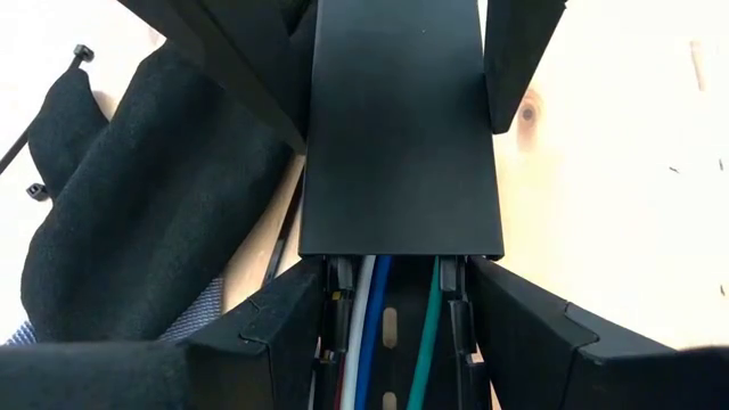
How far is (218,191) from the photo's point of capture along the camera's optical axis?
14.0 cm

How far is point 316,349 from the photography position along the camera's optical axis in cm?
8.9

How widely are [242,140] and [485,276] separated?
4.25 inches

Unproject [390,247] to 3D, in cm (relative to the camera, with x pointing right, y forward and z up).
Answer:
(0.5, 8.9, -0.9)

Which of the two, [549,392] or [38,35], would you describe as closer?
[549,392]

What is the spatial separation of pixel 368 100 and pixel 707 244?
0.427ft

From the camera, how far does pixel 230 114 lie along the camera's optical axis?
153mm

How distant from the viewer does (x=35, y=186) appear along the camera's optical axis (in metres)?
0.16

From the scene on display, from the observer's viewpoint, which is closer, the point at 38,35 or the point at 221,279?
the point at 221,279

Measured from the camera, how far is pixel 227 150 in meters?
0.15

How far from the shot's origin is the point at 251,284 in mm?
142

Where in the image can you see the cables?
[374,313]

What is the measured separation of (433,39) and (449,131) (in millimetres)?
31

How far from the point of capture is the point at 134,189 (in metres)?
0.14

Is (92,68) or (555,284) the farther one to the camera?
(92,68)

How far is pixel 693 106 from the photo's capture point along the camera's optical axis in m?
0.14

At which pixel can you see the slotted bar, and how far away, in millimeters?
[407,313], 124 millimeters

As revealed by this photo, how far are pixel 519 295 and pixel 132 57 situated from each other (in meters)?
0.21

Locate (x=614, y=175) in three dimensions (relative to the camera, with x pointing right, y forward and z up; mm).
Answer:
(95, 140, 13)
